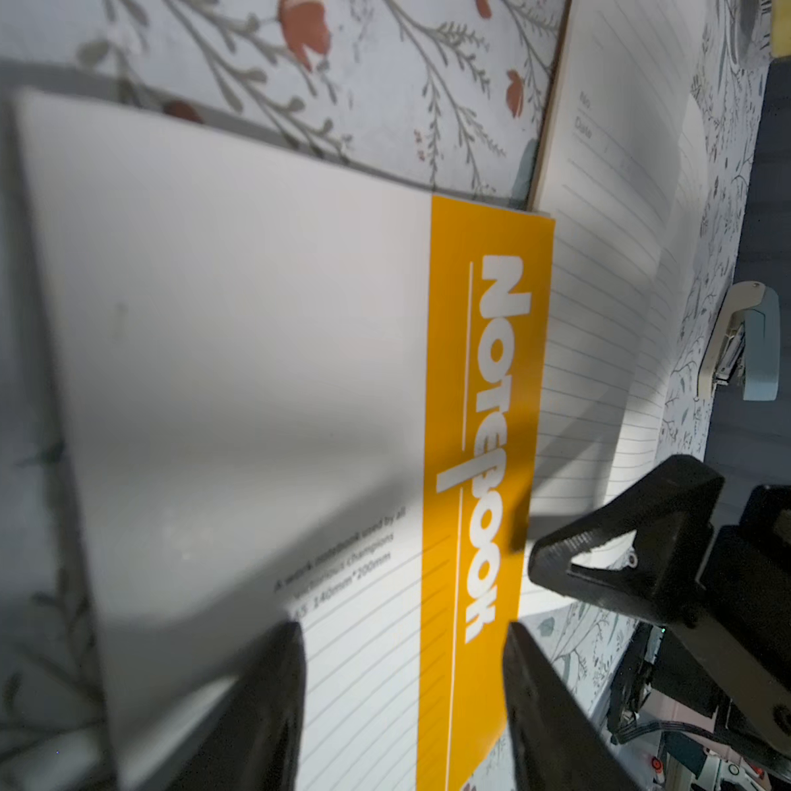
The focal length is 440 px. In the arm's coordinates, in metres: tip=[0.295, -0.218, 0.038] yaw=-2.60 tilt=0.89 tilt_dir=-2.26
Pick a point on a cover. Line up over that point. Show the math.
Cover: at (249, 343)
Spot straight below the gripper: (340, 605)
Offset right in the image ≈ -0.020 m
Offset up in the image ≈ 0.061 m
Image right, in the arm's axes = (cos(yaw), sin(yaw)) = (cos(-2.60), sin(-2.60)) = (-0.857, -0.516)
Image up, in the arm's axes = (-sin(yaw), cos(yaw)) = (0.516, -0.857)
Move = offset right × image right + offset up × image up = -0.020 × (-0.857, -0.516) + 0.061 × (0.516, -0.857) = (0.049, -0.042) m
Goal = tip + move = (0.295, -0.218) + (0.049, -0.042) = (0.344, -0.260) m
Distance to move = √(0.049² + (-0.042)²) = 0.065 m
Lined up to begin with (within 0.02 m)? 0.065 ≥ 0.02, so no
